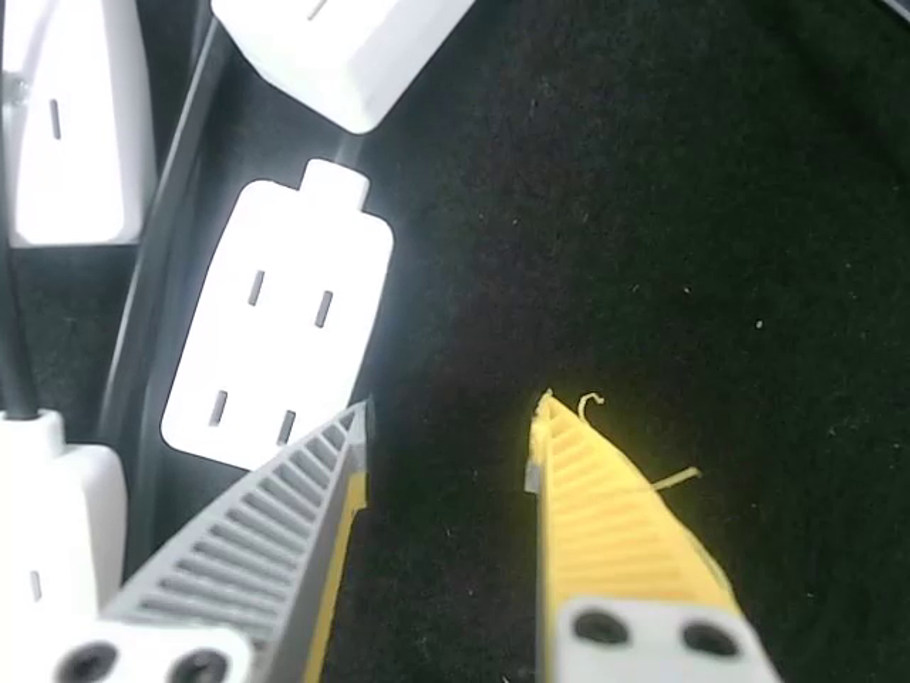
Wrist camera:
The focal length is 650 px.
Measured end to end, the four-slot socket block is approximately 0.05m.
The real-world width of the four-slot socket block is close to 0.03m.
